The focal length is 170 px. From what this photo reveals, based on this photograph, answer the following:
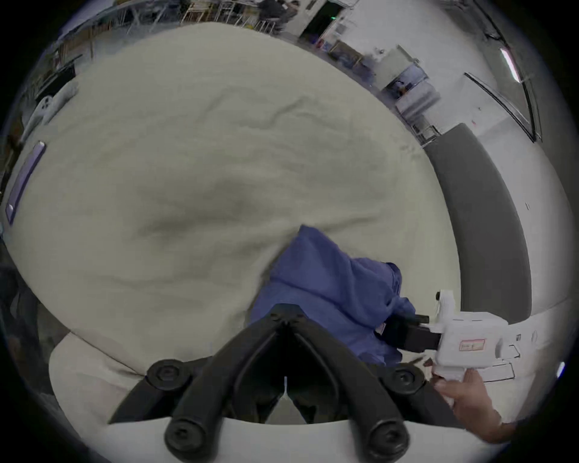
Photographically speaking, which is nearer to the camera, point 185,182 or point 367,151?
point 185,182

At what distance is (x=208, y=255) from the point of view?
16.7cm

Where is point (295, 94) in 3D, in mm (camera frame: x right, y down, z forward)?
(15, -347, 341)

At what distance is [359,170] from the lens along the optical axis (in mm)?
339

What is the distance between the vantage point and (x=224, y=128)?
0.722ft

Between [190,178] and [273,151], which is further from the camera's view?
[273,151]

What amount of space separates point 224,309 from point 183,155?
194 mm

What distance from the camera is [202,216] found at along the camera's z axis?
0.572 feet

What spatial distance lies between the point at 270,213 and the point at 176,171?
132mm

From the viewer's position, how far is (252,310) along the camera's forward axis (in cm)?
17.0

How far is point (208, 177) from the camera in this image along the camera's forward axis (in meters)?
0.188

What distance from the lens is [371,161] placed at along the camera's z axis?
384 millimetres

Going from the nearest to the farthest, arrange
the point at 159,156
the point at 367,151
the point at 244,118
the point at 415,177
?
the point at 159,156
the point at 244,118
the point at 367,151
the point at 415,177

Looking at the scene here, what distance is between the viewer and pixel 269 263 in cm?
19.5

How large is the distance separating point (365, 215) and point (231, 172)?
0.240 m

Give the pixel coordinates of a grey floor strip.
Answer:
(485, 218)

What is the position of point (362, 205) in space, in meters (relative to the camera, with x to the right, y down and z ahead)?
(0.139, -0.052, 0.304)

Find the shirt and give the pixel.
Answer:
(328, 281)

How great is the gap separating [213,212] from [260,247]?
0.068 m
